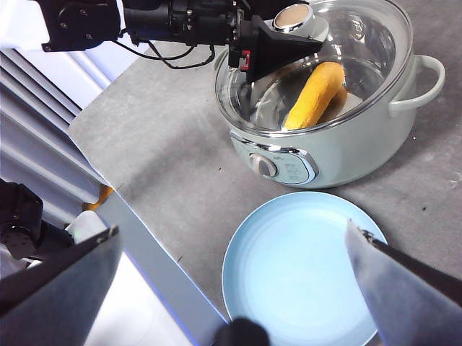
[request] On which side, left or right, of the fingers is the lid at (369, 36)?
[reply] Right.
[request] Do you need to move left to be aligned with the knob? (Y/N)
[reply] N.
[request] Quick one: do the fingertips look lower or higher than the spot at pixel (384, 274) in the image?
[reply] Higher.
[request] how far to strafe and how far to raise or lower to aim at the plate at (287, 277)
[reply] Right 0.063 m, then down 0.192 m.
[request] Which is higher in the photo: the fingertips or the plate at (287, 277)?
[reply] The fingertips.
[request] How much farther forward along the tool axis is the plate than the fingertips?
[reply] ~0.209 m.
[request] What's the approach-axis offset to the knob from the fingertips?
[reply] ~0.258 m.
